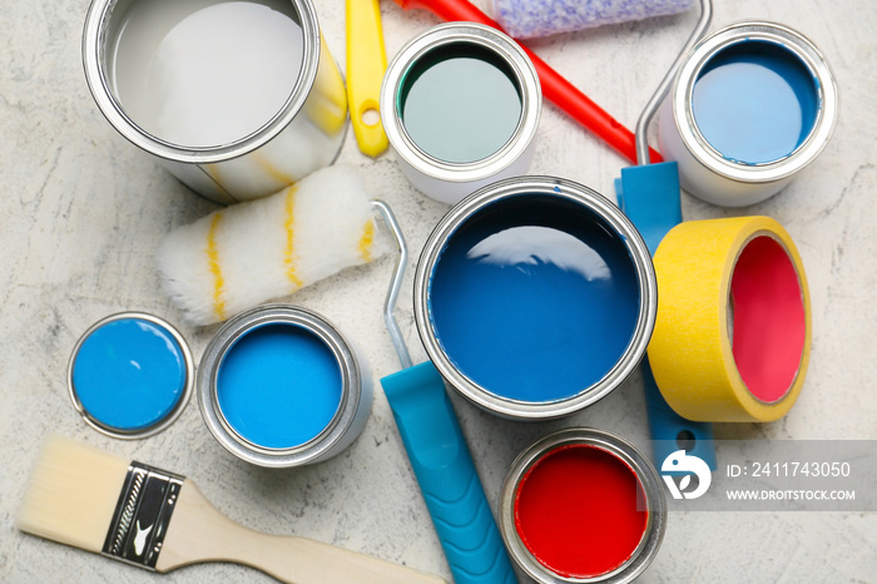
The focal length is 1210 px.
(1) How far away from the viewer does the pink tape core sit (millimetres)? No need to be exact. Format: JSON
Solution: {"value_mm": 565}
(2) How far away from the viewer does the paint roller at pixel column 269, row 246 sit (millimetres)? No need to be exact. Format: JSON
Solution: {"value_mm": 571}
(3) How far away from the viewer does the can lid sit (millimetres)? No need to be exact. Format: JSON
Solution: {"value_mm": 582}
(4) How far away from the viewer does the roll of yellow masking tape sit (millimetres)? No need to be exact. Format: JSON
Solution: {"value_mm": 570}
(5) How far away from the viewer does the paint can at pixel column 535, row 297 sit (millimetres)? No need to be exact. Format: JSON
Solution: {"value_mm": 519}
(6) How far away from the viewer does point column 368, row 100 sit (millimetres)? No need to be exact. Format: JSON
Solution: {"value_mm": 580}
